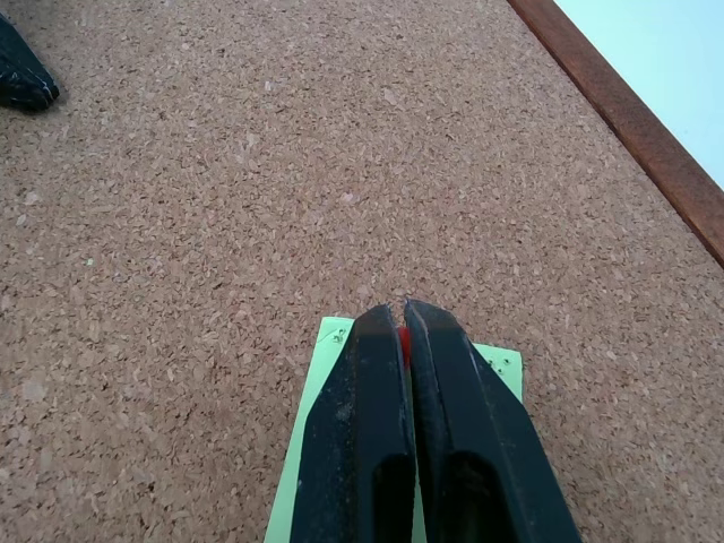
Input: What's the range from the camera to pixel (267, 120)?
Output: 0.139 metres
Input: Pick the farther one: pixel (439, 80) or pixel (242, 429).
Output: pixel (439, 80)
Input: Depth estimate for pixel (311, 243), please.
Output: 0.118 metres
Input: distance from camera to pixel (697, 350)?
Output: 0.112 metres
Input: At what distance from the camera does pixel (635, 257) appear?
Output: 0.125 metres
Input: Please determine how far apart pixel (311, 243) and pixel (267, 120) are.
Output: 0.048 metres
Input: camera to pixel (154, 27) distance pls
Output: 0.157 metres
